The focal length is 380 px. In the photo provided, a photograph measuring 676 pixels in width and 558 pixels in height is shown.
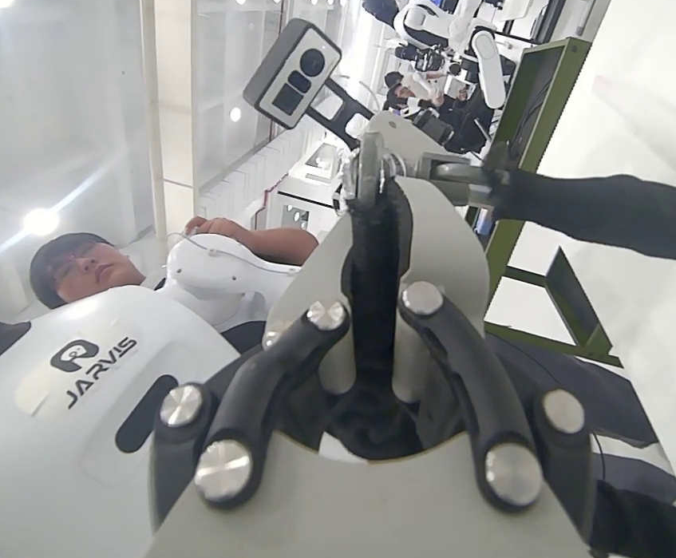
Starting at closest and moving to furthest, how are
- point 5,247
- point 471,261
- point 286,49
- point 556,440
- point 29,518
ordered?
point 556,440 < point 471,261 < point 286,49 < point 29,518 < point 5,247

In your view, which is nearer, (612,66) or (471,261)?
(471,261)

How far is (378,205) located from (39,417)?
0.342m

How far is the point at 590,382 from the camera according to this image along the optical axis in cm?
93.3

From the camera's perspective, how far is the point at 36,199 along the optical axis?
3338 mm

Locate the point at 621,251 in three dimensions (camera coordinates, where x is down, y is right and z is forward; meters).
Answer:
(-0.025, 0.288, 0.360)

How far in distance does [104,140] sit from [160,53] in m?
1.076

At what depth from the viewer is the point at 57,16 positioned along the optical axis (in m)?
2.922

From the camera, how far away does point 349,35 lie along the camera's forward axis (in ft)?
17.509

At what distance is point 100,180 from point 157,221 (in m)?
0.830

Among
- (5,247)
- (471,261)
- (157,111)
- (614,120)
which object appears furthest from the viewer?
(157,111)

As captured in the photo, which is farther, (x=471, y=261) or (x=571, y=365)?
(x=571, y=365)

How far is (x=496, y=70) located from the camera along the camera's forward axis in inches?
84.88

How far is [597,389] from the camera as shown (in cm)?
93.3

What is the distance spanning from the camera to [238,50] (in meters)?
4.816

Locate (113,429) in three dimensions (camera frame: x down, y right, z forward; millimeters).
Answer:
(118, -178, 334)

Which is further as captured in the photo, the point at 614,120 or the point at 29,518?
the point at 614,120

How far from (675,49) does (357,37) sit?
6.074m

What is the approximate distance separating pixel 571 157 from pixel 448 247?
53.9cm

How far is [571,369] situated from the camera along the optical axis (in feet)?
3.067

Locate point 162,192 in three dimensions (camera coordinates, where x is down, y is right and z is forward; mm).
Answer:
(-988, -2013, 4450)

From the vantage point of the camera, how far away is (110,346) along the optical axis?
0.366 m

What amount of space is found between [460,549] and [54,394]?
1.204 ft
